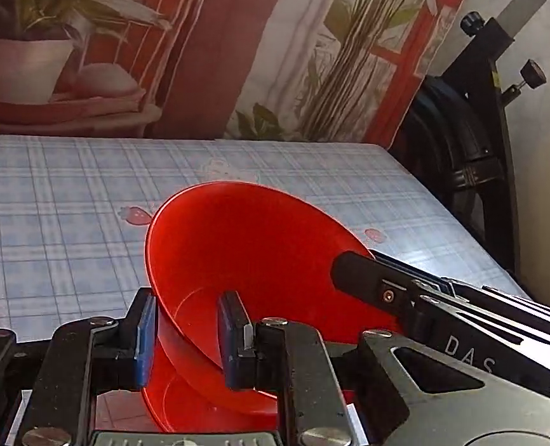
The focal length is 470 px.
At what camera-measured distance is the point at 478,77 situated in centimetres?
86.4

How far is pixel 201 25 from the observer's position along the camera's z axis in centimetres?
55.6

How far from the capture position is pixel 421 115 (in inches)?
38.22

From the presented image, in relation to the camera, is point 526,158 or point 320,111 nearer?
point 320,111

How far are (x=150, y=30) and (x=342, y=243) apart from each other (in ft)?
1.39

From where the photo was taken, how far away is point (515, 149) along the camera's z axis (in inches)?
42.53

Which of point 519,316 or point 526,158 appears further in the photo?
point 526,158

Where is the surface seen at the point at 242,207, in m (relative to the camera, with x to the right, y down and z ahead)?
(-0.015, -0.007, 0.217)

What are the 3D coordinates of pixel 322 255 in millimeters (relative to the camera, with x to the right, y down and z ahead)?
(23, 15, 225)

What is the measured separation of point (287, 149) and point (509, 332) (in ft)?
1.58

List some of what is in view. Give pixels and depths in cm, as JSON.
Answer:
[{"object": "red bowl", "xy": [246, 259], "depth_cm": 22.3}, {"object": "exercise bike", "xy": [512, 88], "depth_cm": 81.5}]

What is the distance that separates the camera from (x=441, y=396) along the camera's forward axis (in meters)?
0.07

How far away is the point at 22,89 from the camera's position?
47.7 centimetres

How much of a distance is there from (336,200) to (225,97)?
23.6cm

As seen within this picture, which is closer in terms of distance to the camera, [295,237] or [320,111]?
[295,237]

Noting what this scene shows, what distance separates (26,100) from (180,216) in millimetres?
411

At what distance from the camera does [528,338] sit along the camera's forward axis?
15.5cm

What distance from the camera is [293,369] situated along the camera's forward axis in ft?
0.28
